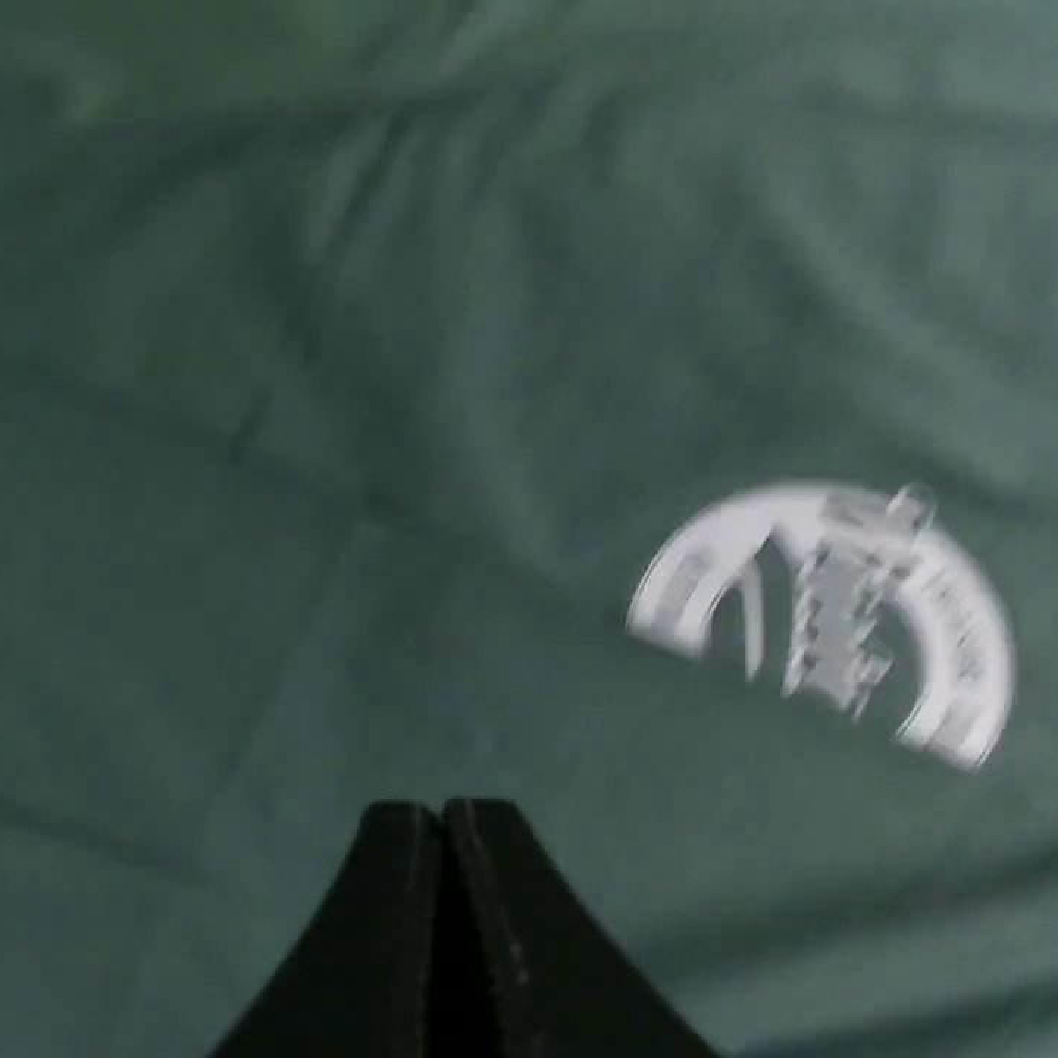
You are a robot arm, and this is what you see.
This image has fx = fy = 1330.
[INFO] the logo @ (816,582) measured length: 8 centimeters
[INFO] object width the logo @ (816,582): 5 centimeters
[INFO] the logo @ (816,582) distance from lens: 31 centimeters
